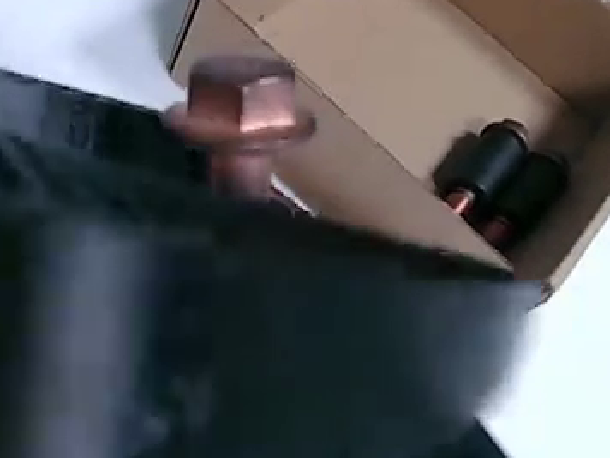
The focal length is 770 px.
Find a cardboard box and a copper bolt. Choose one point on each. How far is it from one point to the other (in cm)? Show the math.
Cardboard box: at (424, 19), depth ≈ 36.8 cm
Copper bolt: at (242, 114), depth ≈ 12.1 cm
Gap in the image plane ≈ 10.3 cm
Depth gap = 36.8 − 12.1 = 24.7 cm
Total distance = √(gap in the image plane² + depth gap²) = √(10.3² + 24.7²) = 26.8 cm
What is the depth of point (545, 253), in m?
0.264
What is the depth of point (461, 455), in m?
0.105
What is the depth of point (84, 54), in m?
0.293
